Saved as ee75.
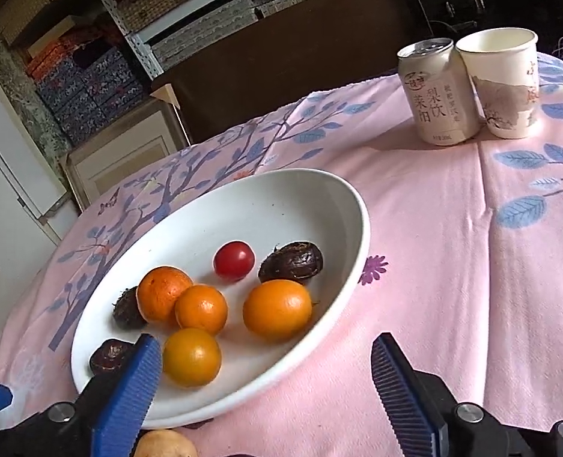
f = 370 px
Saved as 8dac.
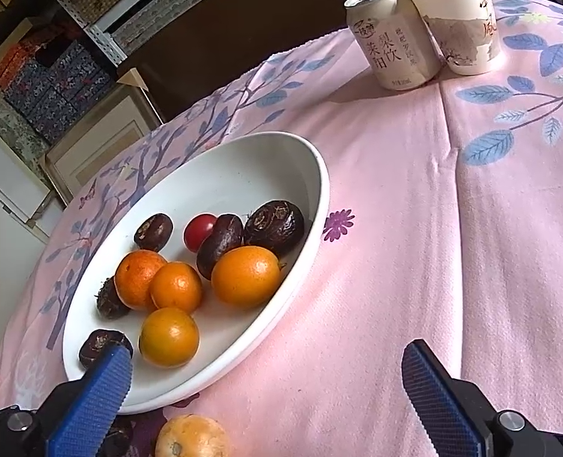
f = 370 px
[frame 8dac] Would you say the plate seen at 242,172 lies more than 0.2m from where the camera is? Yes.
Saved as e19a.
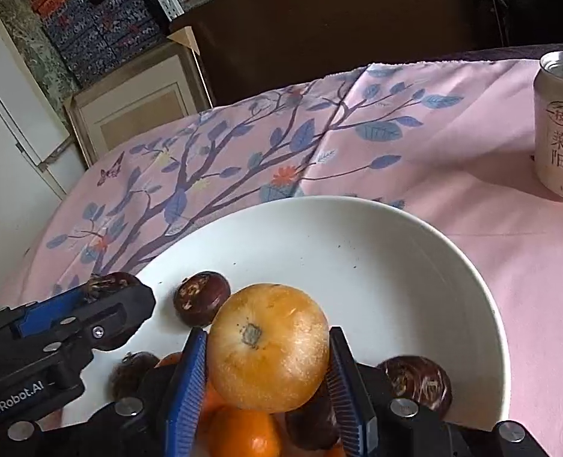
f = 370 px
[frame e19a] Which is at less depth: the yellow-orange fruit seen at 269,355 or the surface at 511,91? The yellow-orange fruit seen at 269,355.
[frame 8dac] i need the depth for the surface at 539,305 0.130m.
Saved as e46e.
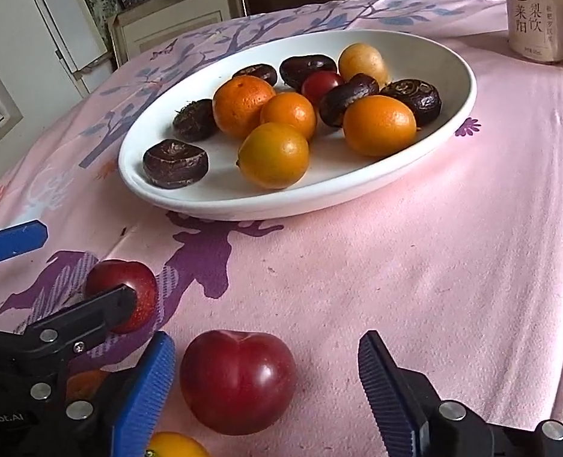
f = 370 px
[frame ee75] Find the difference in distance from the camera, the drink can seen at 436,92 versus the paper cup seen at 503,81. 0.044m.
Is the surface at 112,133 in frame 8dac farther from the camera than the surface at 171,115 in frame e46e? Yes.
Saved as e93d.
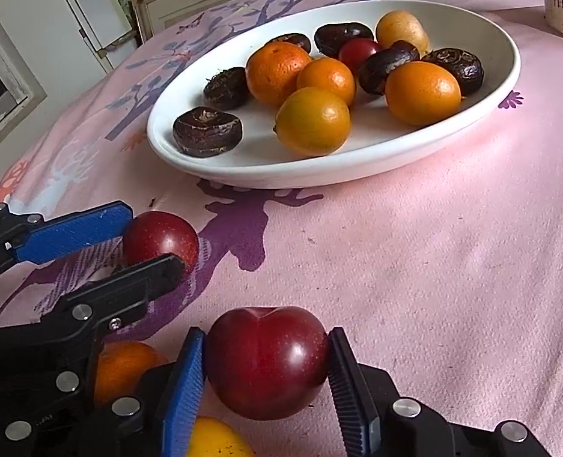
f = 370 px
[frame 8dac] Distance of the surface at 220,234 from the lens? 0.233m.
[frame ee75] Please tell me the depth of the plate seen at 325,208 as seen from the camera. 0.291m.
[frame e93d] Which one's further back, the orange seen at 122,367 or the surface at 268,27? The surface at 268,27.
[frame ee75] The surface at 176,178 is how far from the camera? 0.567m.
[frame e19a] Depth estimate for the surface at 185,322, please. 0.232m.
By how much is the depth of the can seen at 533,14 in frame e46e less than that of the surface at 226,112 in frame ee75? 0.976m.
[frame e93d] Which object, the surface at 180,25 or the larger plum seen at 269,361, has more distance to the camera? The surface at 180,25.
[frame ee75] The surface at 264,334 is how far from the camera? 0.205m.
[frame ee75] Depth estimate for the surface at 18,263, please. 1.197m.
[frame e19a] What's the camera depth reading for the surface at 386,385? 0.085m.
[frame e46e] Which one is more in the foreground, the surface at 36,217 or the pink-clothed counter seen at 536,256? The pink-clothed counter seen at 536,256.
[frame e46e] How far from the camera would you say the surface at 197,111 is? 0.267m.
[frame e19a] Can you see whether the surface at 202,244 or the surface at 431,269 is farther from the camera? The surface at 202,244.
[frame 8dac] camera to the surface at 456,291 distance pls 0.162m.
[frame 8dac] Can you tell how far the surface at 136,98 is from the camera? 1.145m.
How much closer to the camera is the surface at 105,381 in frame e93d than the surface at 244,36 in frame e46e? 0.393m.
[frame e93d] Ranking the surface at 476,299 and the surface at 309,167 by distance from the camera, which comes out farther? The surface at 309,167.
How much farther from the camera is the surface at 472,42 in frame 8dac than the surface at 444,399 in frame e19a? 0.101m.
